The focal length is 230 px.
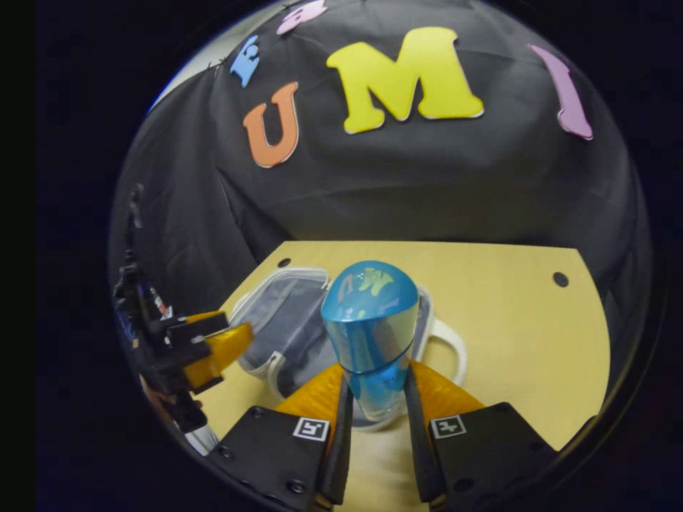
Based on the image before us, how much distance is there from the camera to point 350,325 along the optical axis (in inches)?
3.05

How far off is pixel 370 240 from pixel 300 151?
41.3 centimetres

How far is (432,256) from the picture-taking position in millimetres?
588

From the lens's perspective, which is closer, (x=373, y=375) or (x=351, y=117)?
(x=373, y=375)

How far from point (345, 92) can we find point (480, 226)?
1.860ft

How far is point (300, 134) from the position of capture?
1.987ft

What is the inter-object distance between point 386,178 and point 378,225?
0.613 feet

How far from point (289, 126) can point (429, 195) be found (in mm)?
514

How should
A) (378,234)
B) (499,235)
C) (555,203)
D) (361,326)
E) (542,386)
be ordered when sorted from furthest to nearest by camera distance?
(378,234) → (499,235) → (555,203) → (542,386) → (361,326)

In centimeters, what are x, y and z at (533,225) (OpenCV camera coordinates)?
(51.7, -10.3, 43.6)

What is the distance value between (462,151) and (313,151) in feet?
1.41

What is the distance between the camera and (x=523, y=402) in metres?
0.19

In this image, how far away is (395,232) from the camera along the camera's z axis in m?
0.68

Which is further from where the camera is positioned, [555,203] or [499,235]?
[499,235]

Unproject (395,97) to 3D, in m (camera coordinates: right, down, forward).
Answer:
(0.104, -0.439, 0.397)

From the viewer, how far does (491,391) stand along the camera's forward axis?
9.31 inches

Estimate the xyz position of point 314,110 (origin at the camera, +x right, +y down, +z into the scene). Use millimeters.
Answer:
(-105, -480, 522)

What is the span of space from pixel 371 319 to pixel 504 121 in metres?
0.56

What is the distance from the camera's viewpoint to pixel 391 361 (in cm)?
8.9

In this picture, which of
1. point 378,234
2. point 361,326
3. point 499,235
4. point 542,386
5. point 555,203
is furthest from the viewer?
point 378,234

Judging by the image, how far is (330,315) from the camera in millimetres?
82

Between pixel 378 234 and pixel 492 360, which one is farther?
pixel 378 234

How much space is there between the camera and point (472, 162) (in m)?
0.43
